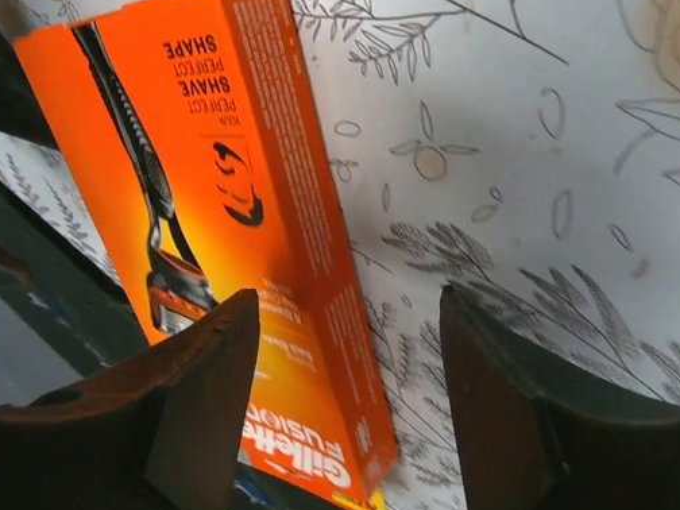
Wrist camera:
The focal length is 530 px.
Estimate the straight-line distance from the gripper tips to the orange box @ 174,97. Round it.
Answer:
Estimated at 3 inches.
